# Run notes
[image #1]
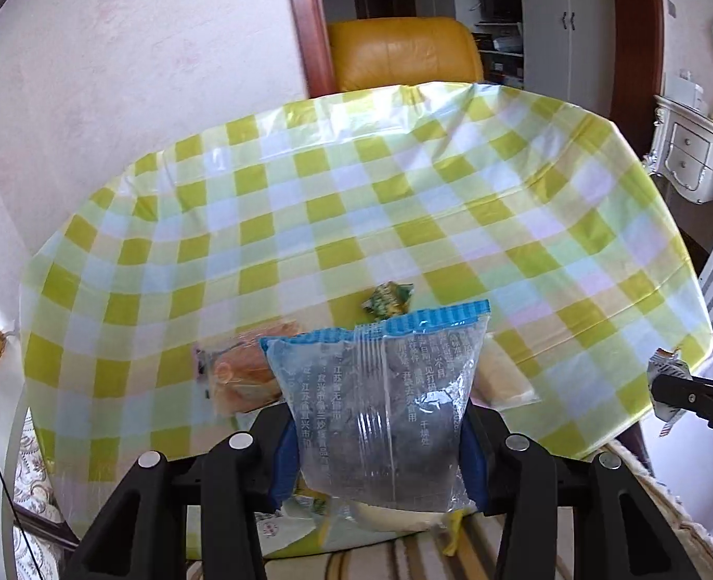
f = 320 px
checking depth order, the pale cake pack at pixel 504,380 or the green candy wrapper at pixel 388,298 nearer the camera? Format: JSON {"answer": "pale cake pack"}
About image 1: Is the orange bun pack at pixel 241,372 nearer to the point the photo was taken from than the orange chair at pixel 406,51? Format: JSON {"answer": true}
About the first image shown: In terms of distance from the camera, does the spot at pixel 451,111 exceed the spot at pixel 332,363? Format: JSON {"answer": true}
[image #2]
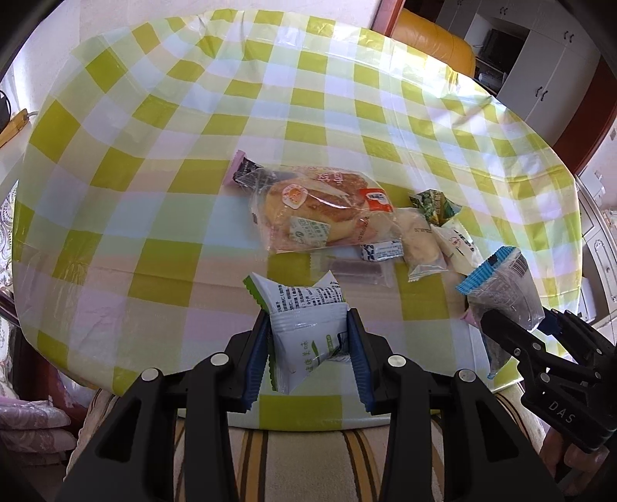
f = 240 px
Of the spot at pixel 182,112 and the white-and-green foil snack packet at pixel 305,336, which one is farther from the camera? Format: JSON {"answer": "spot at pixel 182,112"}
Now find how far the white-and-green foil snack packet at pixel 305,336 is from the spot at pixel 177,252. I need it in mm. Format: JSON {"answer_mm": 138}
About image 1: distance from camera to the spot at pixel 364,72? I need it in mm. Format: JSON {"answer_mm": 1146}
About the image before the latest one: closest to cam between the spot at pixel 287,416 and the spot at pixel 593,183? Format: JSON {"answer": "spot at pixel 287,416"}
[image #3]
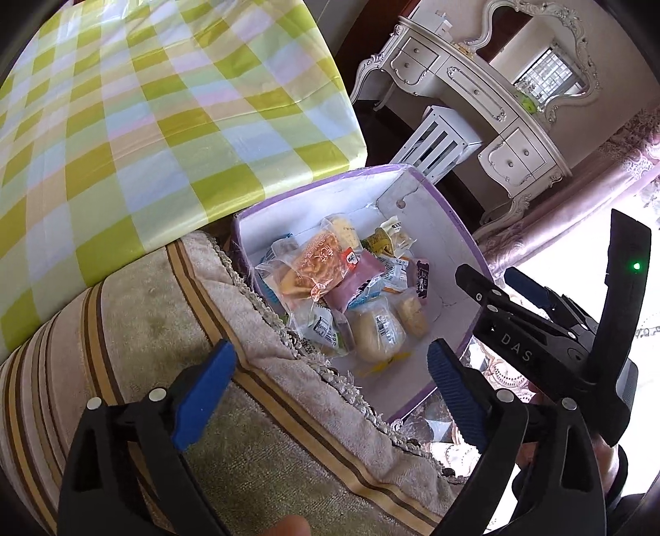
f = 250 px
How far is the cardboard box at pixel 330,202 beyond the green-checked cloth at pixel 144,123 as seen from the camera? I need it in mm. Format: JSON {"answer_mm": 164}
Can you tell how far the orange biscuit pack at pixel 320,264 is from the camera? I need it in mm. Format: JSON {"answer_mm": 267}
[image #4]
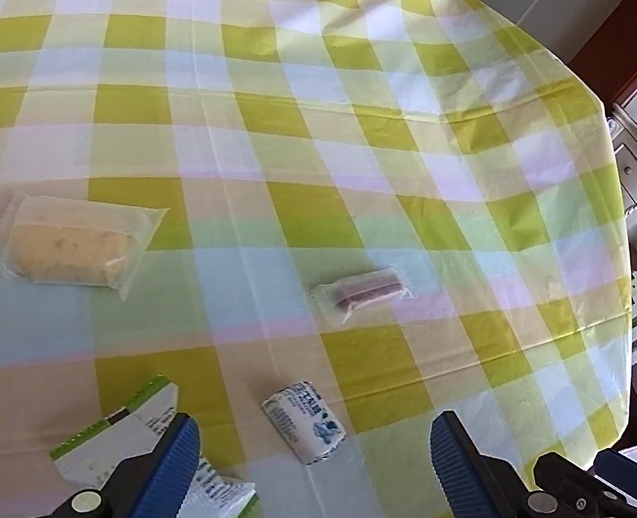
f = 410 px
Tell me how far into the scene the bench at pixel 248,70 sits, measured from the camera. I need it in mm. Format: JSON {"answer_mm": 350}
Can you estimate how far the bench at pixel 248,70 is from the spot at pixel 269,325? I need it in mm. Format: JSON {"answer_mm": 256}
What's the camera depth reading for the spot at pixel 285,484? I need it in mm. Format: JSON {"answer_mm": 158}
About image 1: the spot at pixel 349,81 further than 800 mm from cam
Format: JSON {"answer": true}
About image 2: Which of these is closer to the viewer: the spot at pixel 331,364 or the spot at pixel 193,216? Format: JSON {"answer": "spot at pixel 331,364"}
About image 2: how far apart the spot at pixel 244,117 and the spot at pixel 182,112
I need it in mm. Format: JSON {"answer_mm": 95}
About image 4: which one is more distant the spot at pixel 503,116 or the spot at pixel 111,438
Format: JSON {"answer": "spot at pixel 503,116"}
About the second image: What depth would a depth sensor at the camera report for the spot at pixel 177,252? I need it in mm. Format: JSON {"answer_mm": 176}
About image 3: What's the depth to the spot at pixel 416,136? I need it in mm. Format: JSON {"answer_mm": 1021}
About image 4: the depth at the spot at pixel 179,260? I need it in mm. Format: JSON {"answer_mm": 205}
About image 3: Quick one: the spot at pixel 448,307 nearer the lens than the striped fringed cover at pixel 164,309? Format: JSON {"answer": false}
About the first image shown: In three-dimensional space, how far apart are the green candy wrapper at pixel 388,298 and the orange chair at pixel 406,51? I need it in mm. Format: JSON {"answer_mm": 1330}
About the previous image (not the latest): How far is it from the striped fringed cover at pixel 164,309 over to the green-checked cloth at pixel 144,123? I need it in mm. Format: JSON {"answer_mm": 219}
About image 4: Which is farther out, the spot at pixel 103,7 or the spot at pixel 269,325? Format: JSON {"answer": "spot at pixel 103,7"}
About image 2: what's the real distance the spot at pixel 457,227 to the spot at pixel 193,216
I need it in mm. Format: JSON {"answer_mm": 262}
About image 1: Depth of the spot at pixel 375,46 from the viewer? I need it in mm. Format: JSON {"answer_mm": 1080}
